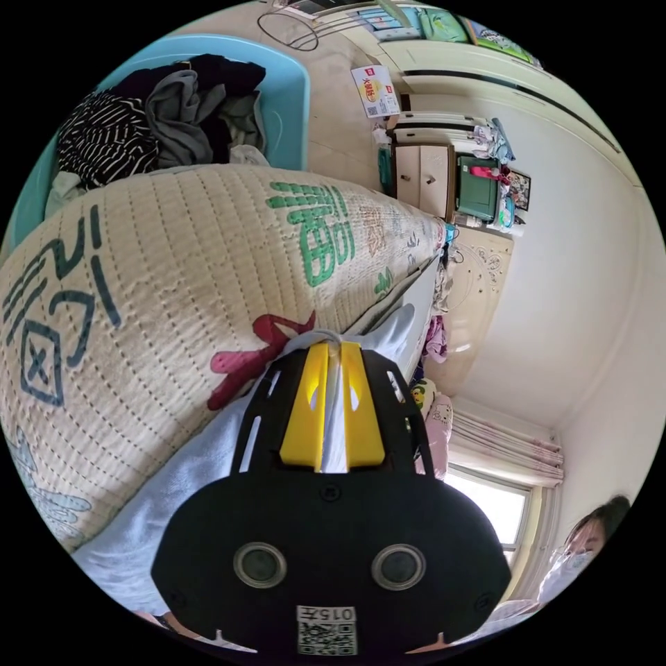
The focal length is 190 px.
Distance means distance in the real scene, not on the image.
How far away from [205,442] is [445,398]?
185.7cm

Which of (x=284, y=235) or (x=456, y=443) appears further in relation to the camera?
(x=456, y=443)

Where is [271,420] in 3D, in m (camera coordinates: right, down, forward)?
(-0.026, 0.033, 0.072)

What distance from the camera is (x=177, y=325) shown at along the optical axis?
0.070 m

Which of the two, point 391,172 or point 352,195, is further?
point 391,172

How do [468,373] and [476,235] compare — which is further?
[468,373]

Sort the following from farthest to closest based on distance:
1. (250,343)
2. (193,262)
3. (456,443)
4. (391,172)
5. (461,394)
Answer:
(461,394)
(456,443)
(391,172)
(250,343)
(193,262)

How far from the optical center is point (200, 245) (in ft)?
0.234

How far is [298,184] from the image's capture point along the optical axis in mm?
121

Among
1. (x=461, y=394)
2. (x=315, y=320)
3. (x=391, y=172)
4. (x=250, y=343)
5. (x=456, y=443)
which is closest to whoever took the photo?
(x=250, y=343)

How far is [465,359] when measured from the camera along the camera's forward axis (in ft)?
6.140

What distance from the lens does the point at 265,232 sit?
0.328ft

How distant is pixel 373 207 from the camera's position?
229 mm

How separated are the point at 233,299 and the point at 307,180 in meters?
0.125

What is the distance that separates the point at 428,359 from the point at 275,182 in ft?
7.409

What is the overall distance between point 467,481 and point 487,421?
2.331 feet

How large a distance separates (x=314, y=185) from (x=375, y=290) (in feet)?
0.570

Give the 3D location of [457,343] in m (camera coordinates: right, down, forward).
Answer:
(1.285, 0.034, 1.807)

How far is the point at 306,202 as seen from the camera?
0.411ft

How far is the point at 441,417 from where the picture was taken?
4.428ft

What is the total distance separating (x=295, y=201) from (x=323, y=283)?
7.1 cm

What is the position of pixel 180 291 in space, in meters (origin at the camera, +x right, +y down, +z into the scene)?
(-0.068, -0.021, 0.068)

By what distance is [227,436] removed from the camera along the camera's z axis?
94 mm
